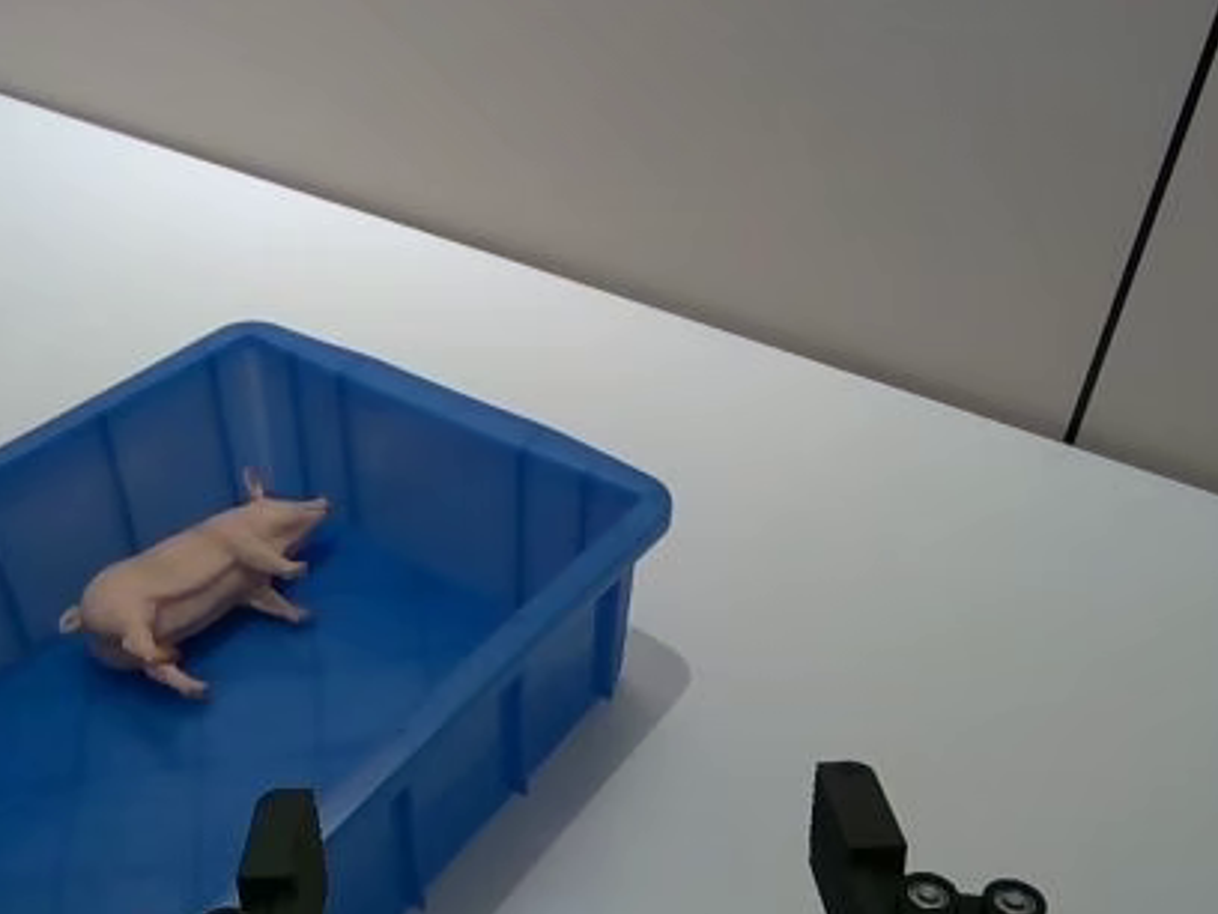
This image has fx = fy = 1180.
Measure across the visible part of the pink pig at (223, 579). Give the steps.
Actual span ≈ 9.1 cm
Edge pixels: (112, 662), (328, 502)
Span in the image = √((328 − 112)² + (662 − 502)²) = 269 px
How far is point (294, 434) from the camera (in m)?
0.421
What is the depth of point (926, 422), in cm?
49.8
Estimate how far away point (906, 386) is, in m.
0.528
